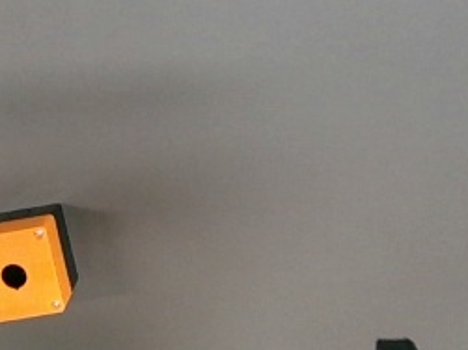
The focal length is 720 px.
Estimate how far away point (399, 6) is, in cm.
62.3
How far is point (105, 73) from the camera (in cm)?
63.7
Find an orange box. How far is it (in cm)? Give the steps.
Position in the image: (17, 252)
Edges: (9, 213), (33, 316)
Apparent size = √((33 - 9)² + (316 - 213)²) = 106 px
Real size ≈ 9.2 cm
Distance from the camera = focal length × real size / apparent size = 720 × 9.2 / 106 = 62.5 cm
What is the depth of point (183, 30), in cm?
63.0
